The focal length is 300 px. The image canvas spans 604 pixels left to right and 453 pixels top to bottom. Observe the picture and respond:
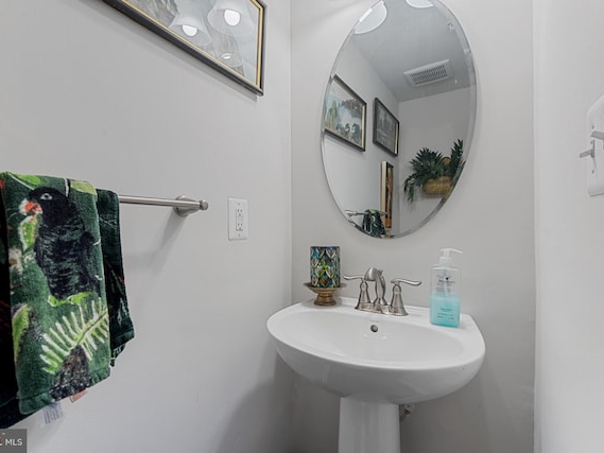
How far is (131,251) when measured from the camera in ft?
2.24

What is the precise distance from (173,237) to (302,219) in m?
0.58

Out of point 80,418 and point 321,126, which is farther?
point 321,126

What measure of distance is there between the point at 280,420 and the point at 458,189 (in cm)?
108

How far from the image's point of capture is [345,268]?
117cm

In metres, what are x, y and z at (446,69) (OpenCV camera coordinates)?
(0.47, -0.51, 1.00)

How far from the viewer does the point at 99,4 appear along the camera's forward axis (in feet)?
2.04

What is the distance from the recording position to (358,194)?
1.14 metres

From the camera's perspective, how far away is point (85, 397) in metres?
0.59

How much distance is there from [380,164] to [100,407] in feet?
3.43

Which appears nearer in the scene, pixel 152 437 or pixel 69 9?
pixel 69 9

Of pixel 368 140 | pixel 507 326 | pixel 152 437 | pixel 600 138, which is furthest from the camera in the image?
pixel 368 140

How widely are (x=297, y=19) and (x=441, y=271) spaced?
113cm

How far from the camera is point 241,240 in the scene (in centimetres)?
101

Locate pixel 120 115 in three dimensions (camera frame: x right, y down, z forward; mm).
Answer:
(-403, -247, 661)

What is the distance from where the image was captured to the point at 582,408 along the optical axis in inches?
17.8

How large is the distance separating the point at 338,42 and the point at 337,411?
1.42m

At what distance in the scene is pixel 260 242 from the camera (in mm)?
1098

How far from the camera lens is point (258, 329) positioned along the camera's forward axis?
1091 millimetres

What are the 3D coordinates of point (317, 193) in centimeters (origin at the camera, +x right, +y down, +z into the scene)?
(6, -13, 122)

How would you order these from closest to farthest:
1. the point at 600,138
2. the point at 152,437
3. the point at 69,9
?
the point at 600,138 < the point at 69,9 < the point at 152,437

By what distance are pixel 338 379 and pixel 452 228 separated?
0.61m
